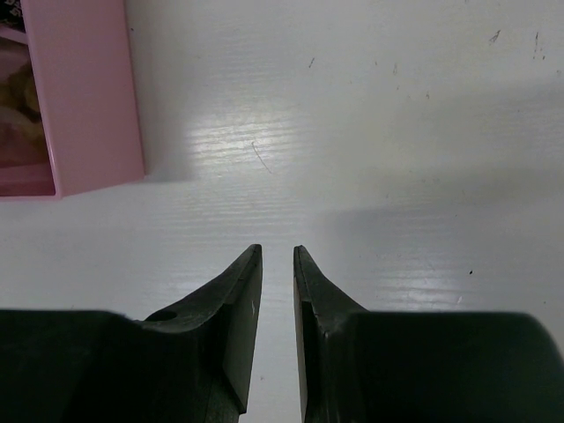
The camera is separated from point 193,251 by 23.2 cm.
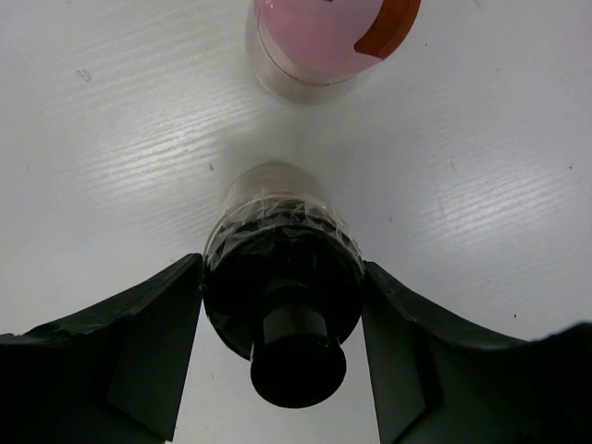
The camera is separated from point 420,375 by 7.5 cm.
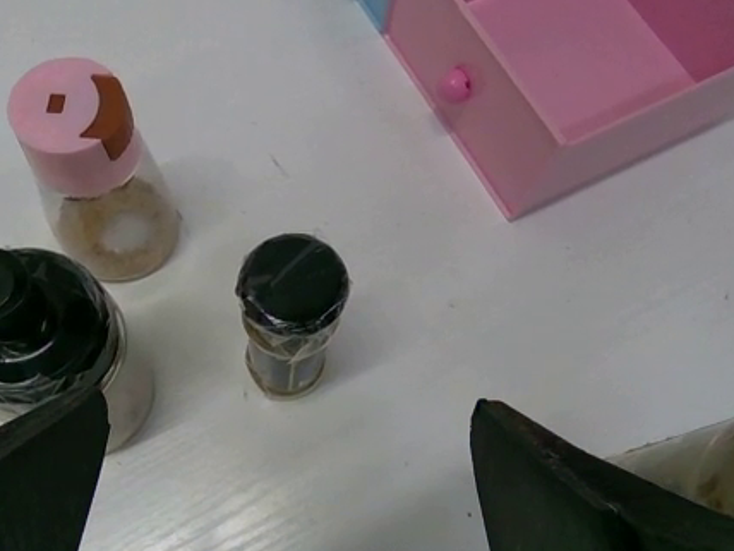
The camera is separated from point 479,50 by 35.6 cm.
